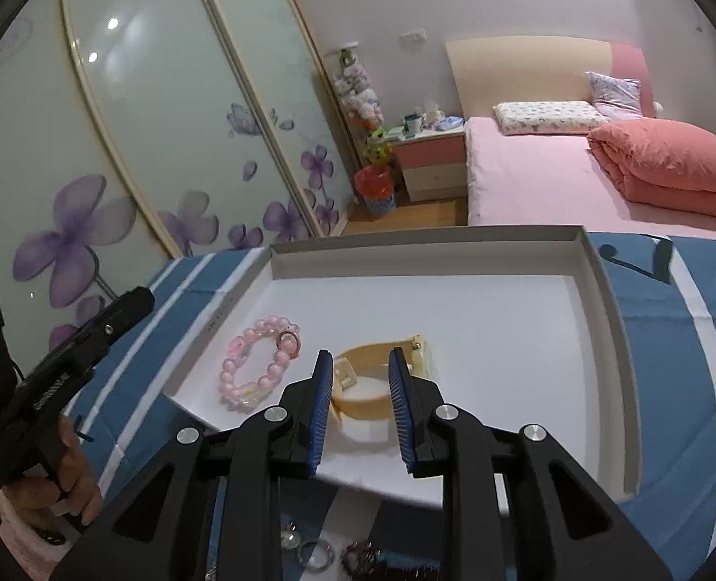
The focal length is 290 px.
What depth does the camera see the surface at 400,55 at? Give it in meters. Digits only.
1.483

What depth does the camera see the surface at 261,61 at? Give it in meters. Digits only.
1.171

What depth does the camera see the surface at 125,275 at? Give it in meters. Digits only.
0.713

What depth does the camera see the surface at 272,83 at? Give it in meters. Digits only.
1.279

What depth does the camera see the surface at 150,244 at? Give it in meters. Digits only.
0.792

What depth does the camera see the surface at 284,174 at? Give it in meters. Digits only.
1.456

